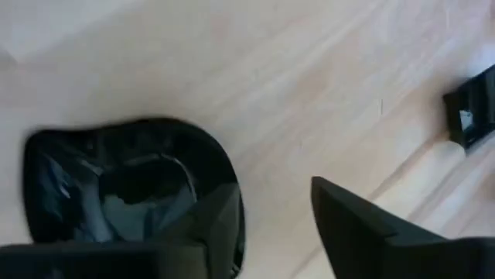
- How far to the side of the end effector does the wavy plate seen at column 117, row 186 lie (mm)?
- 70 millimetres left to line up with the wavy plate seen at column 117, row 186.
